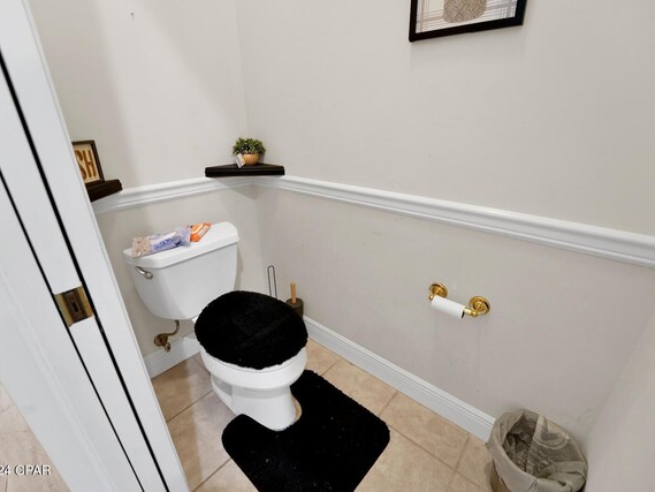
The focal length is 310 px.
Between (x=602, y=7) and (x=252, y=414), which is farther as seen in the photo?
(x=252, y=414)

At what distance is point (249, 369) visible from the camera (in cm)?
108

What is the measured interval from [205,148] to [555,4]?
4.33 feet

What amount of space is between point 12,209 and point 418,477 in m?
1.34

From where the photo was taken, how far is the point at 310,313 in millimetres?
1711

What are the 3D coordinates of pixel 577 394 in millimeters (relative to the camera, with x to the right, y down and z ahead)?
(771, 458, 926)

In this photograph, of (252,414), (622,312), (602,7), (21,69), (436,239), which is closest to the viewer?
(21,69)

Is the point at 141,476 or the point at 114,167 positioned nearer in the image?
the point at 141,476

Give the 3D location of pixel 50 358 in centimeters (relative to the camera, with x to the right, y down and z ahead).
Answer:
(-43, 18, 50)

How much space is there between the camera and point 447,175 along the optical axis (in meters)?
0.99

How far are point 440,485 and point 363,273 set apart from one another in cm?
81

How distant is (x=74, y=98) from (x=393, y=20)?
1090mm

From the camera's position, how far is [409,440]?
123 cm

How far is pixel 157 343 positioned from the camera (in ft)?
4.90

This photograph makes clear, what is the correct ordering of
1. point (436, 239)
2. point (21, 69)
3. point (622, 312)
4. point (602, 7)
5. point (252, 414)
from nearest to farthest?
1. point (21, 69)
2. point (602, 7)
3. point (622, 312)
4. point (436, 239)
5. point (252, 414)

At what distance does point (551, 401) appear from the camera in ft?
3.24

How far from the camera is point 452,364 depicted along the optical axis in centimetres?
120

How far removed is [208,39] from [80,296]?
1.27m

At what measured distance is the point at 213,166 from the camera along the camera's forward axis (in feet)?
4.87

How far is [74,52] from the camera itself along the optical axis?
1.05 metres

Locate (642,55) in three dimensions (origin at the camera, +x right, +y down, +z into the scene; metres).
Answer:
(0.68, -0.41, 0.64)

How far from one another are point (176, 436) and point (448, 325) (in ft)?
3.87

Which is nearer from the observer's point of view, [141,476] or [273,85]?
[141,476]
